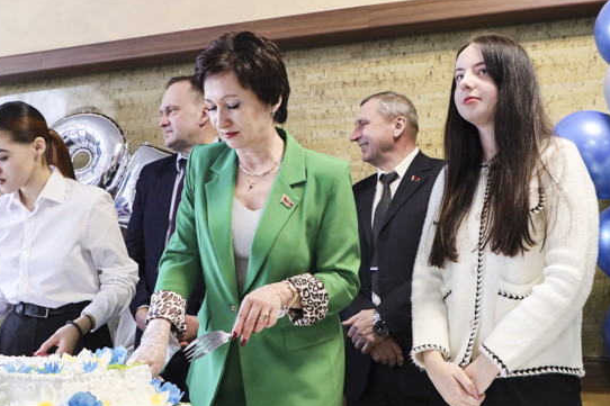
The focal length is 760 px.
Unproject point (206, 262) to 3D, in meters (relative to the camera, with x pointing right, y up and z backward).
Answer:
(-0.24, -0.14, -1.86)

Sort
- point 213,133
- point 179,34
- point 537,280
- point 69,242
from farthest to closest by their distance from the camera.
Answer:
point 179,34, point 213,133, point 69,242, point 537,280

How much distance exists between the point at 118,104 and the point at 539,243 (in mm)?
2988

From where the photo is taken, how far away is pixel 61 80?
4.33 metres

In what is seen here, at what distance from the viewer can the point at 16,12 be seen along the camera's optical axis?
175 inches

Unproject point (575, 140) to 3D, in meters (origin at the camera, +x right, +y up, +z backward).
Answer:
(0.96, 0.22, -2.72)

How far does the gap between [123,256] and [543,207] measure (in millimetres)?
1454

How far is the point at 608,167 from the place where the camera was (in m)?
2.67

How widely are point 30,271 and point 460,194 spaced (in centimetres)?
148

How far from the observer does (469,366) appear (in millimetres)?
1623

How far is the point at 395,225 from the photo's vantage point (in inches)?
105

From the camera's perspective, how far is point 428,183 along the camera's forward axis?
2.70 m

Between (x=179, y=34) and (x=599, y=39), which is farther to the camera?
(x=179, y=34)

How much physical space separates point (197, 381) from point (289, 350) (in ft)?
0.88

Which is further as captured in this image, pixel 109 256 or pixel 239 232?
pixel 109 256

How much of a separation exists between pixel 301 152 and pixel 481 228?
49 centimetres

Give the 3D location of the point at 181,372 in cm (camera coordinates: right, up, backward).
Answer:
(-44, -60, -273)

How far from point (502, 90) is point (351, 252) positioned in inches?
20.5

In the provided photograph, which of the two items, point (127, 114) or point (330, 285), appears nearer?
point (330, 285)

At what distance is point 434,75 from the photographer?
11.7 feet

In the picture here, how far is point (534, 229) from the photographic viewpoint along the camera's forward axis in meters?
1.67

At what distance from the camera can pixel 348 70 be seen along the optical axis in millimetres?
3713

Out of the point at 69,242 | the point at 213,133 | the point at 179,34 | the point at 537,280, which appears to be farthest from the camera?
the point at 179,34
